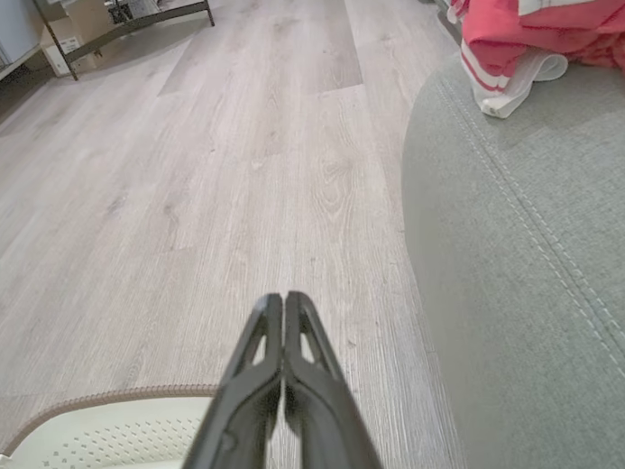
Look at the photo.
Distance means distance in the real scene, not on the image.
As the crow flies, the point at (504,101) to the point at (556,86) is 0.042 metres.
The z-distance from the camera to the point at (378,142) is 1.069 metres.
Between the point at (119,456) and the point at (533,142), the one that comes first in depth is the point at (533,142).
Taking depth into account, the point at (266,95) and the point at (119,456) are 1.172 metres apart.
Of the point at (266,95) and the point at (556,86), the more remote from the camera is the point at (266,95).
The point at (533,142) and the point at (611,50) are 0.074 metres apart.
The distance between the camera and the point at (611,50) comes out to 0.310 metres.
